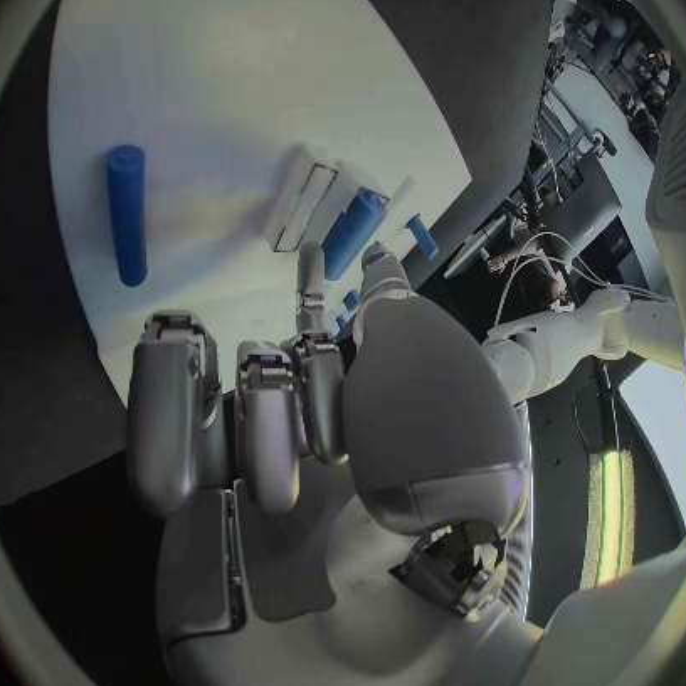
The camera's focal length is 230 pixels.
**Question:** Of pixel (200, 168) and pixel (406, 237), which has the smaller depth?
**Answer:** pixel (200, 168)

**Question:** camera to pixel (511, 360) longer than camera to pixel (165, 192)?
**Answer:** yes

**Question:** Which is nearer to the camera, would you say: pixel (527, 323) or pixel (436, 89)?
**Answer:** pixel (436, 89)

